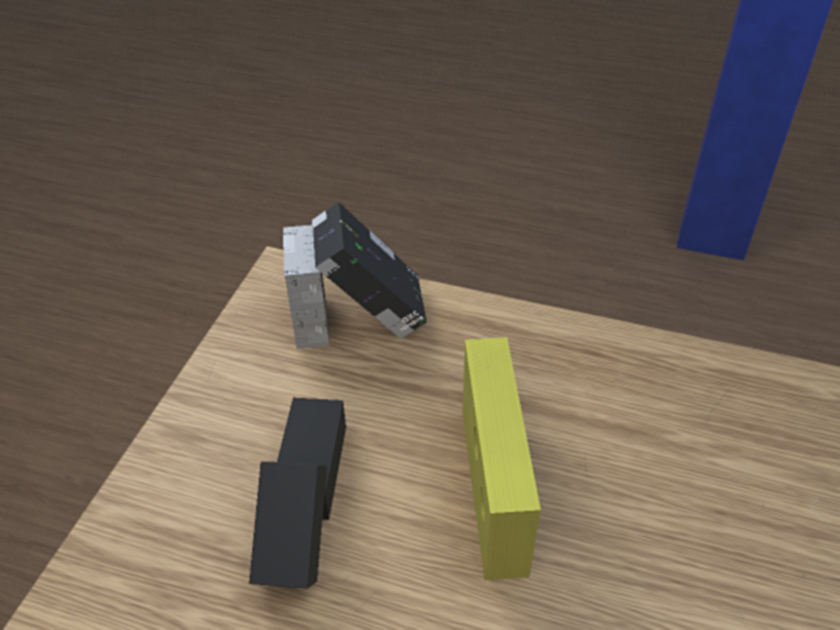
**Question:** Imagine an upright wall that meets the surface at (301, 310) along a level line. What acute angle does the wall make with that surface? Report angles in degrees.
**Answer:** 0°

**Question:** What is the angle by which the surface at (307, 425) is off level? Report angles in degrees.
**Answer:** 0°

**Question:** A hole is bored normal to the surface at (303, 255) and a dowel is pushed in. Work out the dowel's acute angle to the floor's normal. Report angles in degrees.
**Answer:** 0°

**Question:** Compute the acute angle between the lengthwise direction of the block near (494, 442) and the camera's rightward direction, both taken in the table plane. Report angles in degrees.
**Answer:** 86°

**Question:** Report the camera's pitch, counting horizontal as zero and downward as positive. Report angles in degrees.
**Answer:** 45°

